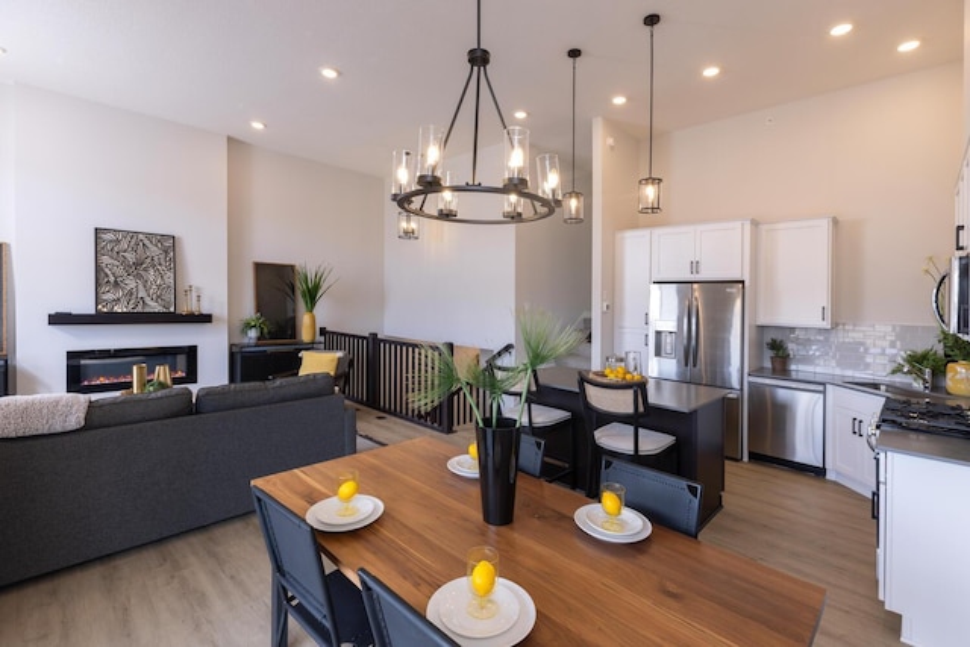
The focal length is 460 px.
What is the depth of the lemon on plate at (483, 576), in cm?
111.8
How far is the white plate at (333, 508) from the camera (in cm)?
156.1
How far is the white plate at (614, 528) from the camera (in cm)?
148.0
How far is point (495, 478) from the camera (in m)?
1.561
